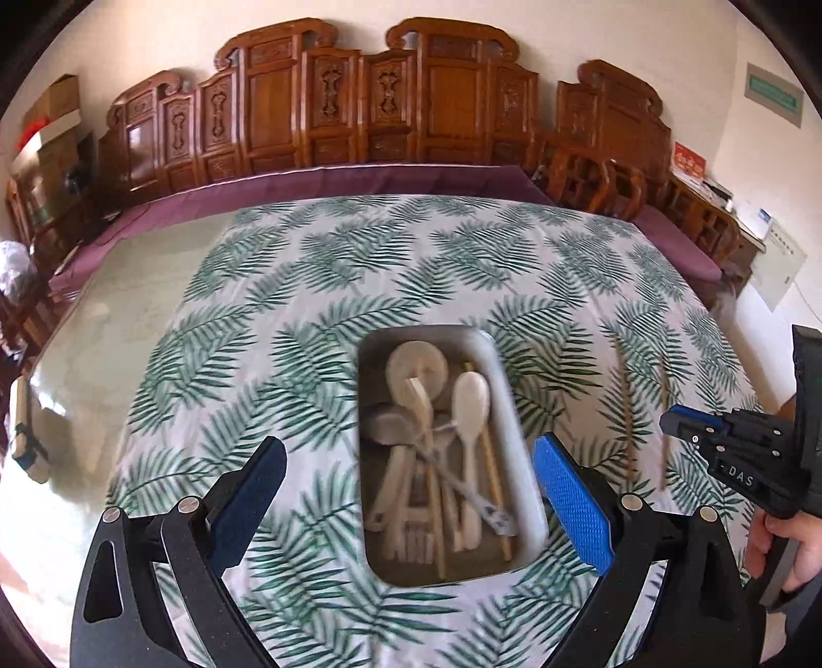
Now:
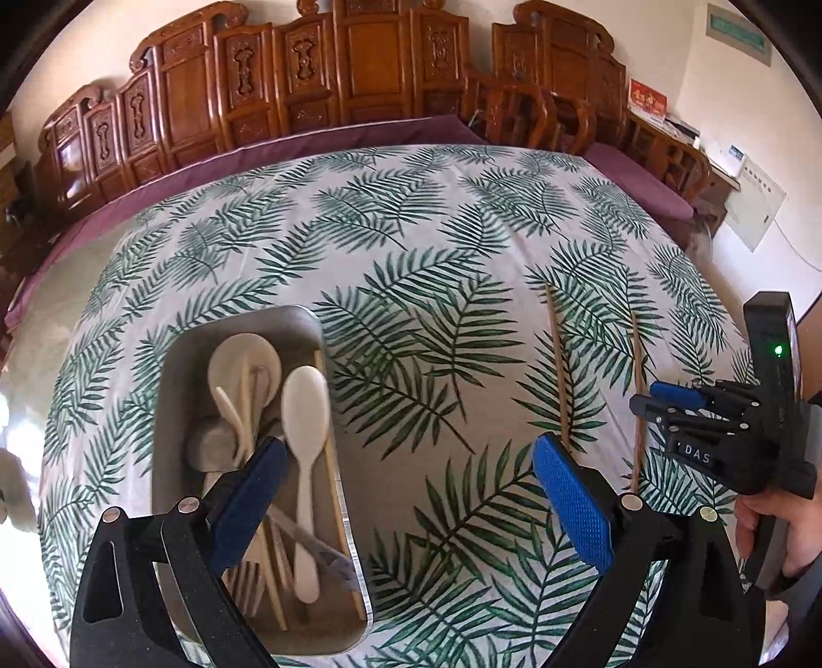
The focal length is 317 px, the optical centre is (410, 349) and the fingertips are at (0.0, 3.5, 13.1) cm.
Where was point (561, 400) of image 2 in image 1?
[625, 414]
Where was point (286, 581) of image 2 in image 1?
[454, 530]
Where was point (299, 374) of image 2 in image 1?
[467, 377]
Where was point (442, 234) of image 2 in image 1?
[541, 286]
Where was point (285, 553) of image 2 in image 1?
[456, 507]
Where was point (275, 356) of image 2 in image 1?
[444, 362]
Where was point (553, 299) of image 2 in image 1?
[618, 344]
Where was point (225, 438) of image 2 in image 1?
[399, 421]
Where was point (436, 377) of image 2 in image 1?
[550, 391]
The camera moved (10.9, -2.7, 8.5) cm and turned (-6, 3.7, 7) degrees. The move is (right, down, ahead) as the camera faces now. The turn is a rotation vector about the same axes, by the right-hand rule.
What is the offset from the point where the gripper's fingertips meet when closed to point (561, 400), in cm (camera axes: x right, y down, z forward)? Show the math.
Same point in image 1: (625, 414)
Lens distortion: too large to triangulate
Depth: about 22.3 cm
Right of the camera: about 11.6 cm
Down from the camera: about 3.9 cm
Offset = (right, down, depth) - fingertips = (11.6, 3.9, 22.3) - (0.0, 3.5, 13.1) = (11.6, 0.4, 9.2) cm
Between the fingers? no
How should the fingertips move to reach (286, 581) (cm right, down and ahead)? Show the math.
Same point in image 1: (454, 530)
Lens distortion: too large to triangulate
Depth: about 14.4 cm
Right of the camera: about -7.6 cm
Down from the camera: about 14.2 cm
Offset = (right, down, depth) - fingertips = (-7.6, 14.2, 14.4) - (0.0, 3.5, 13.1) = (-7.6, 10.7, 1.3) cm
Between the fingers? no
